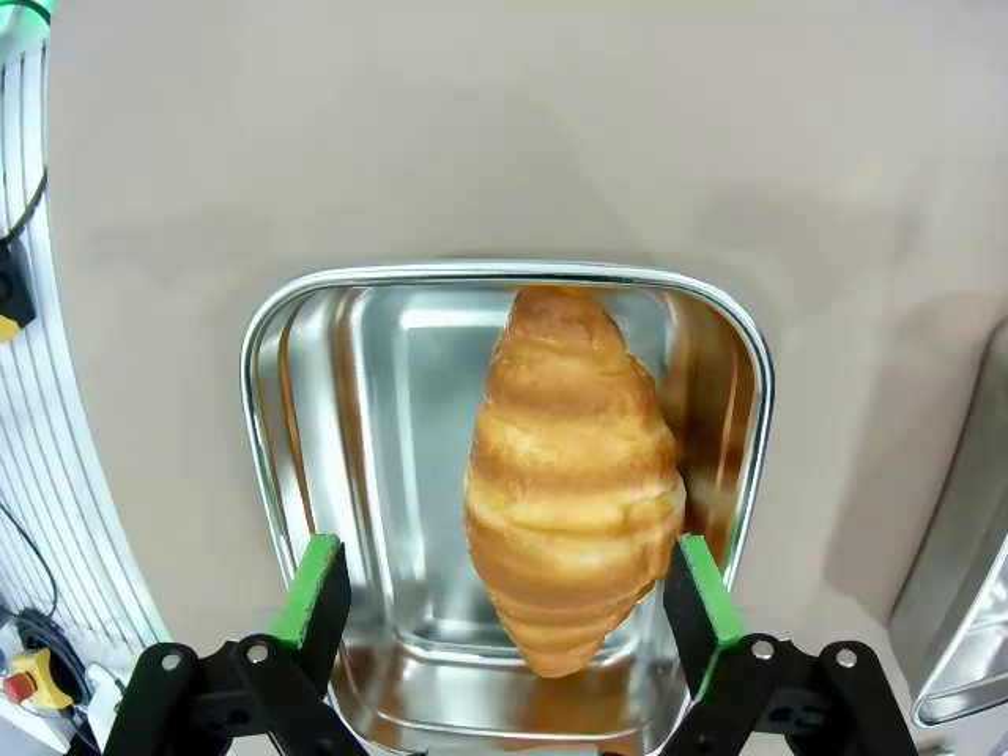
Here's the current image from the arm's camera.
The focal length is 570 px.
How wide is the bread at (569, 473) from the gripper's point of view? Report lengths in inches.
approximately 2.5 inches
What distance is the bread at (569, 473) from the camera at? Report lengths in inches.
approximately 5.9 inches
